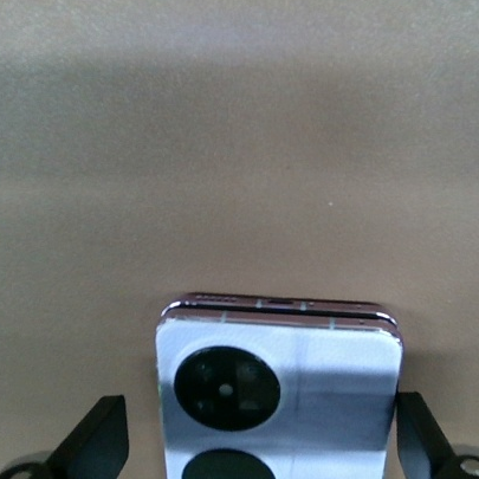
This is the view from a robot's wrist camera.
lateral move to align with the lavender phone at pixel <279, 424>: Right: 0.7 cm.
